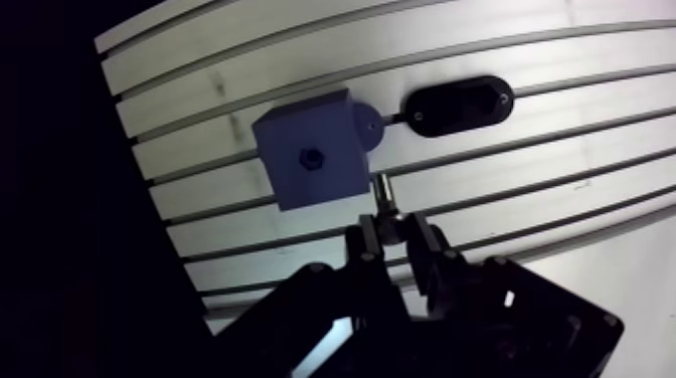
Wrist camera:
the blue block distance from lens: 0.28 m
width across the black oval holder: 0.04 m
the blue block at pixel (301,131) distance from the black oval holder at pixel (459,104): 0.14 m
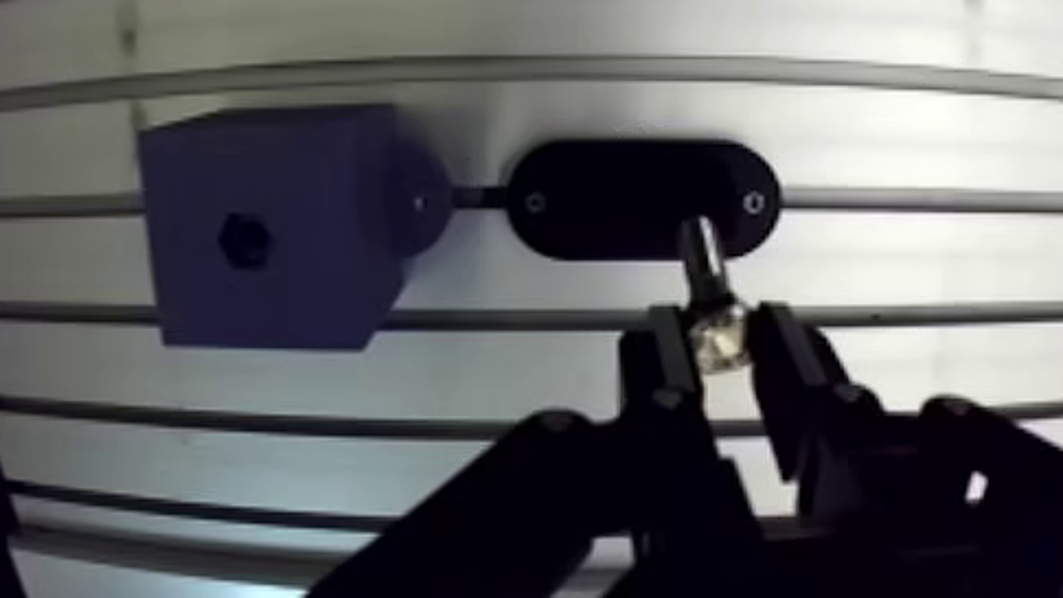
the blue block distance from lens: 0.26 m
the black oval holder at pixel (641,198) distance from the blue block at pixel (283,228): 0.13 m
